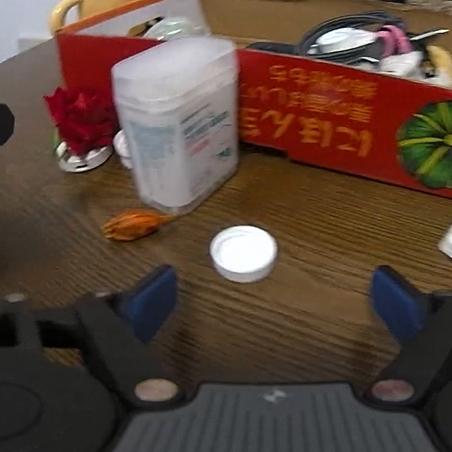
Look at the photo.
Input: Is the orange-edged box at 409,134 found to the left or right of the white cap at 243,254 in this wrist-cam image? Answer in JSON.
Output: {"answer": "right"}
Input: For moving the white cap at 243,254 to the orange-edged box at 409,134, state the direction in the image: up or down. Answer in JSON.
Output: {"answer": "up"}
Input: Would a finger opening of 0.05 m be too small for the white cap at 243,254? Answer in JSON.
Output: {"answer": false}
